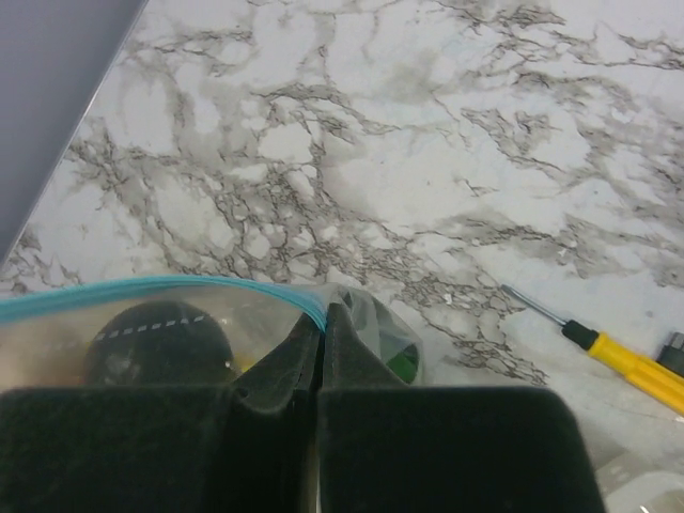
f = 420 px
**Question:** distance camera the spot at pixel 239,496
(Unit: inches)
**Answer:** The depth is 1.6 inches.

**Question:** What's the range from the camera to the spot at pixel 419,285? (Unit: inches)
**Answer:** Somewhere near 12.8 inches.

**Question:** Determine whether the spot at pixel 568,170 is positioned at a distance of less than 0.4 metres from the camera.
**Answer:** yes

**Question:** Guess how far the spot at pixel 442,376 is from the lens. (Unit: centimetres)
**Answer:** I'd say 30.9 centimetres.

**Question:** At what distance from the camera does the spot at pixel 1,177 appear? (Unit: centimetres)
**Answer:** Its depth is about 49.3 centimetres.

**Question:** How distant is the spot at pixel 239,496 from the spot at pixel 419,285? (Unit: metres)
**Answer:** My estimate is 0.293 metres.

